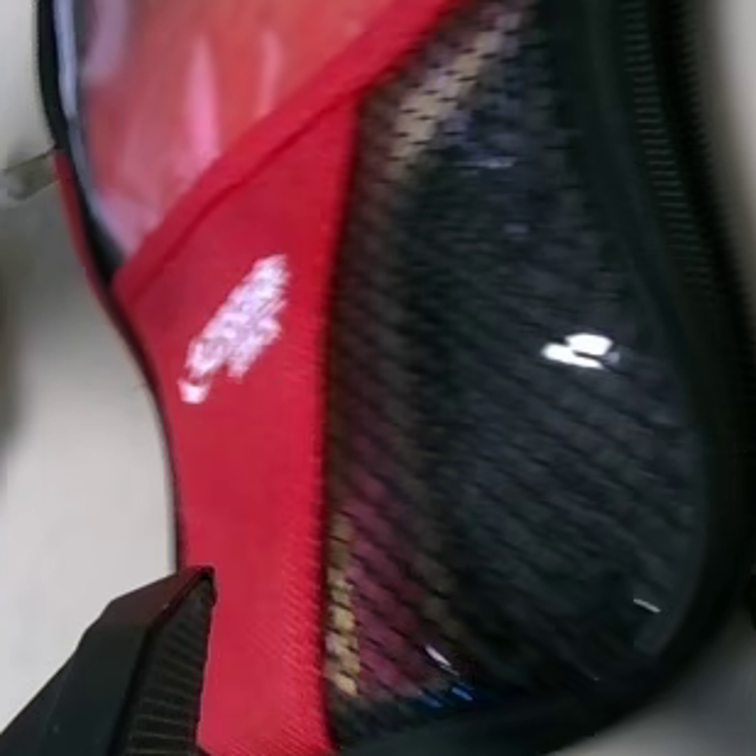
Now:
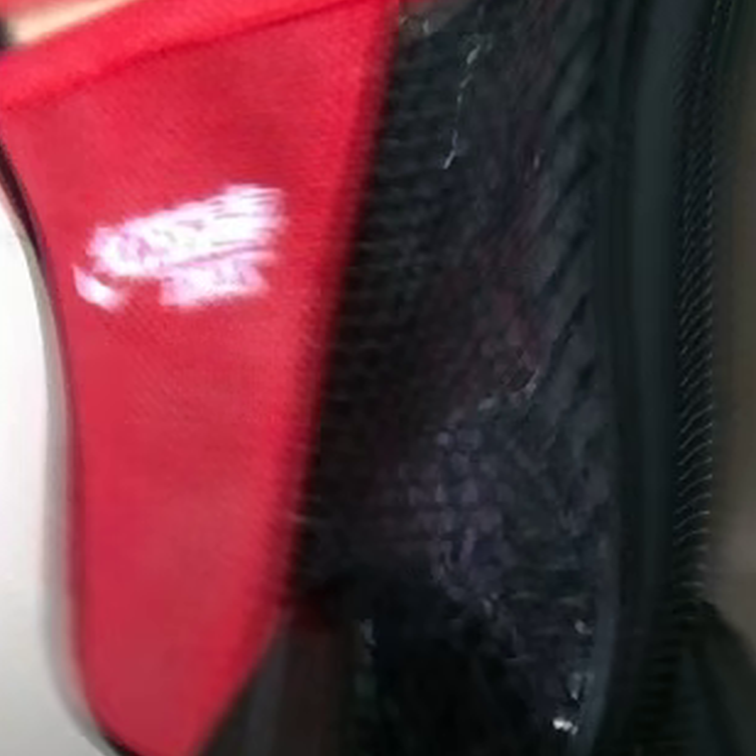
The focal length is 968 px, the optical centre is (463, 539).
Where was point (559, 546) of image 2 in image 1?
moved
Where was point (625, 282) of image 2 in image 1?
moved
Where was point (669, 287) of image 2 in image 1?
moved
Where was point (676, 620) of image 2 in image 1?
moved
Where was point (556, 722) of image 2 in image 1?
moved
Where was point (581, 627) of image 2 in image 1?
moved
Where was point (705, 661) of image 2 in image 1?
on the gripper
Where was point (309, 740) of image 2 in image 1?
on the gripper
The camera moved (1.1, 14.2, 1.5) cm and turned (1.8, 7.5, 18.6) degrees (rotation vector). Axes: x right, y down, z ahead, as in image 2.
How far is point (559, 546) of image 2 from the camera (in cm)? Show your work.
In image 1: it moved, so can't triangulate
Depth by eye ≈ 11.7 cm
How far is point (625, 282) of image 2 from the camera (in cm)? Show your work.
In image 1: it moved, so can't triangulate
Depth by eye ≈ 11.0 cm
